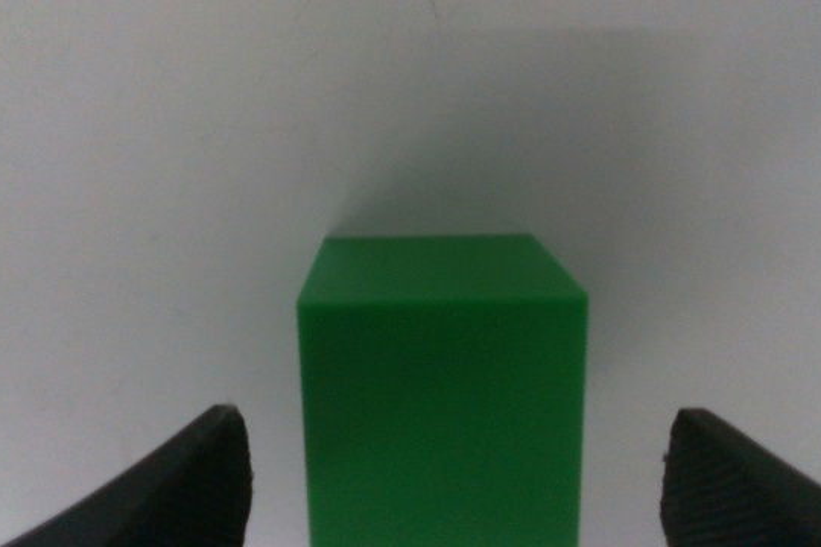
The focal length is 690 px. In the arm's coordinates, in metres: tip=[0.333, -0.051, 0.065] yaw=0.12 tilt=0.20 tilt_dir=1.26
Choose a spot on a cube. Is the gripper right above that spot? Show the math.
Cube: at (441, 386)
Spot straight below the gripper: (455, 462)
Gap right in the image ≈ -0.003 m
Gap up in the image ≈ 0.015 m
Image right, in the arm's axes = (cos(yaw), sin(yaw)) = (cos(0.12), sin(0.12)) = (0.993, 0.120)
Image up, in the arm's axes = (-sin(yaw), cos(yaw)) = (-0.120, 0.993)
Move = gap right · image right + gap up · image up = -0.003 · (0.993, 0.120) + 0.015 · (-0.120, 0.993) = (-0.005, 0.015) m
Target = tip + move = (0.333, -0.051) + (-0.005, 0.015) = (0.328, -0.036) m
Length of the move = √((-0.005)² + 0.015²) = 0.016 m
Lined up (within 0.02 m)? 0.016 < 0.02, so yes
